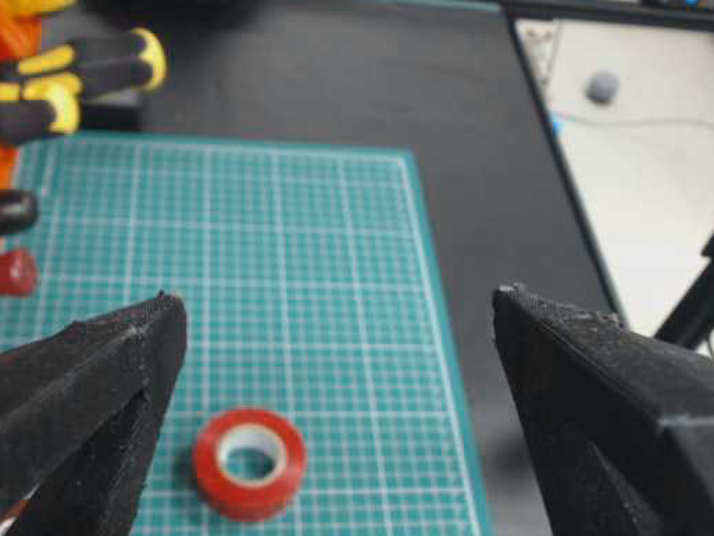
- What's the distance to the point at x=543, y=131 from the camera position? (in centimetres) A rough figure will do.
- It's 75 centimetres away.
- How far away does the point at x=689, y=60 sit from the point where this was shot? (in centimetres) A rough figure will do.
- Close to 258 centimetres.
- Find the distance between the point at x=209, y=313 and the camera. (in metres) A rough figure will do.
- It's roughly 0.56 metres from the lens.
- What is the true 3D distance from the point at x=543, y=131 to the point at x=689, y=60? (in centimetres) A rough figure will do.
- About 206 centimetres apart.
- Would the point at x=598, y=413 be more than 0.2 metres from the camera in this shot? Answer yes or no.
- no
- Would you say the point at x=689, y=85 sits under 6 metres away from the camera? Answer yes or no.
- yes
